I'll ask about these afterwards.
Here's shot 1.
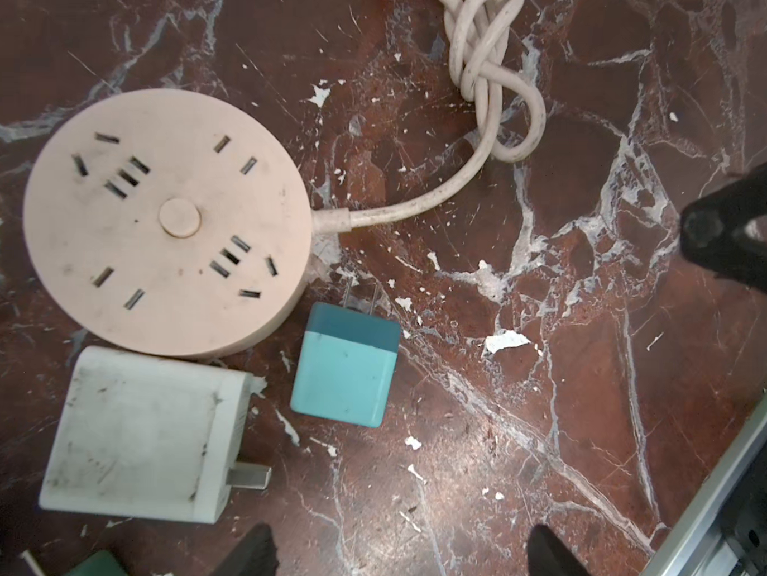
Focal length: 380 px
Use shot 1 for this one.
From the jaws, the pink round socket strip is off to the left as seen in the photo.
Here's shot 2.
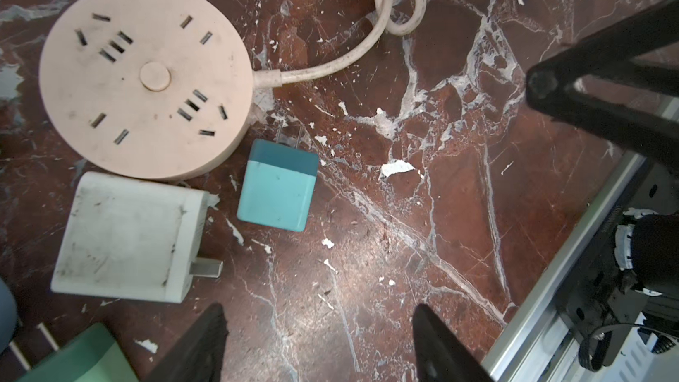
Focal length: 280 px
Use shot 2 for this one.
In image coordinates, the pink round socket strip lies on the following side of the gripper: left.
